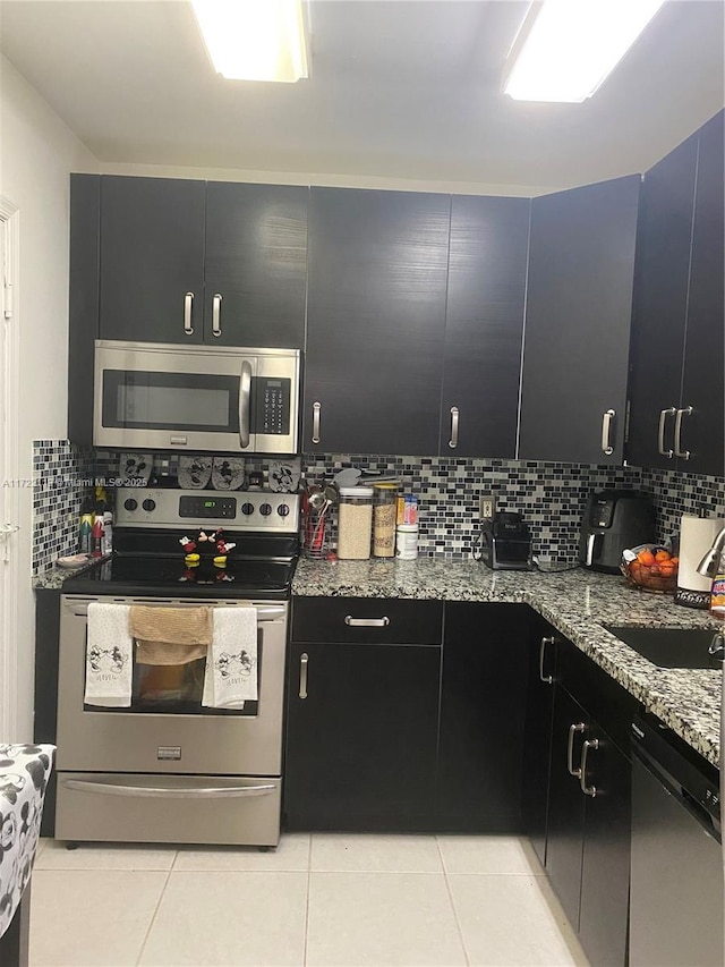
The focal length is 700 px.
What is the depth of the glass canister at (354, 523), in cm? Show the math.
Endpoints: (356, 486), (354, 561)
Actual span: about 30.5 cm
Span in the image = sqrt((356 - 354)^2 + (561 - 486)^2) = 75 px
Distance from the camera = focal length * actual span / span in the image = 700 * 30.5 / 75 = 284.7 cm
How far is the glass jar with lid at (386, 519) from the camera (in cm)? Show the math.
Endpoints: (385, 481), (383, 559)
Actual span: about 32.3 cm
Span in the image = sqrt((385 - 383)^2 + (559 - 481)^2) = 78 px
Distance from the camera = focal length * actual span / span in the image = 700 * 32.3 / 78 = 289.9 cm
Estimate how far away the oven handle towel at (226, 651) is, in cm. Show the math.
Endpoints: (230, 606), (229, 709)
Actual span: about 33.8 cm
Span in the image = sqrt((230 - 229)^2 + (709 - 606)^2) = 103 px
Distance from the camera = focal length * actual span / span in the image = 700 * 33.8 / 103 = 229.7 cm
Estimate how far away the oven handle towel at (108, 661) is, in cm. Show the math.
Endpoints: (110, 603), (107, 707)
Actual span: about 34.1 cm
Span in the image = sqrt((110 - 107)^2 + (707 - 603)^2) = 104 px
Distance from the camera = focal length * actual span / span in the image = 700 * 34.1 / 104 = 229.5 cm
